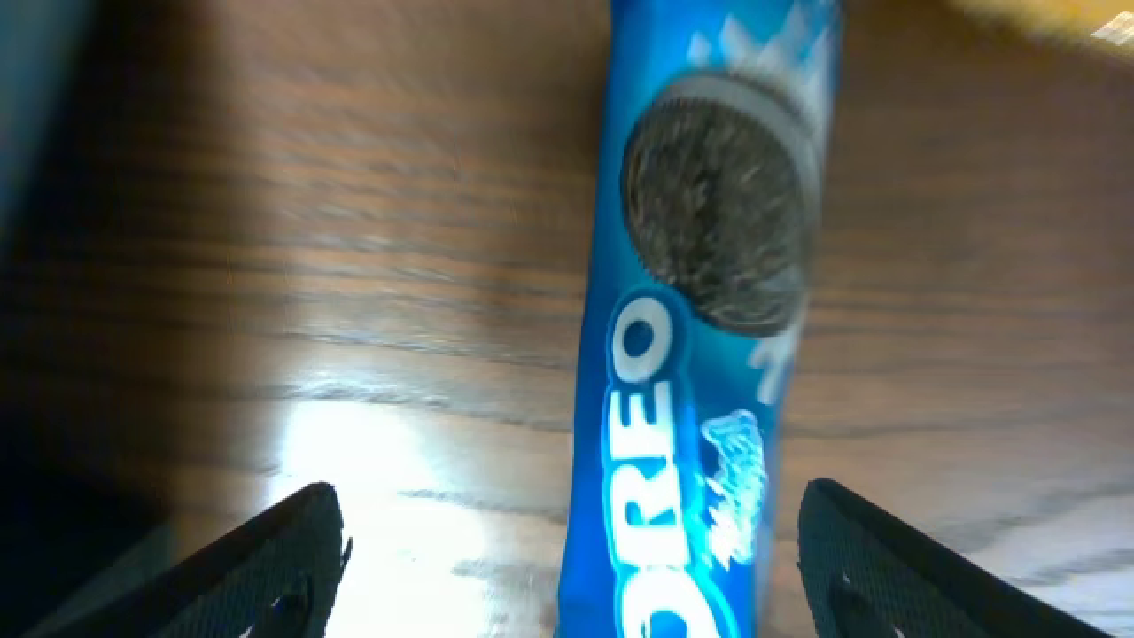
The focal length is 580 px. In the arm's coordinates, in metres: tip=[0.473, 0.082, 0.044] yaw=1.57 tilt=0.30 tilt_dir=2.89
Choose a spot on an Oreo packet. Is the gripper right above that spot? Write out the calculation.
Oreo packet: pixel (722, 62)
Going straight down, the gripper lands at: (546, 425)
Error right in the picture ≈ 0.024 m
Error up in the picture ≈ 0.074 m
Picture right, in the arm's axes = (cos(yaw), sin(yaw)) = (cos(1.57), sin(1.57)) = (0.001, 1.000)
Picture up, in the arm's axes = (-sin(yaw), cos(yaw)) = (-1.000, 0.001)
Move = error right × picture right + error up × picture up = 0.024 × (0.001, 1.000) + 0.074 × (-1.000, 0.001) = (-0.074, 0.024) m
New position = tip + move = (0.473, 0.082) + (-0.074, 0.024) = (0.399, 0.106) m
Distance to move = √((-0.074)² + 0.024²) = 0.078 m
Lined up (within 0.02 m)? 0.078 ≥ 0.02, so no
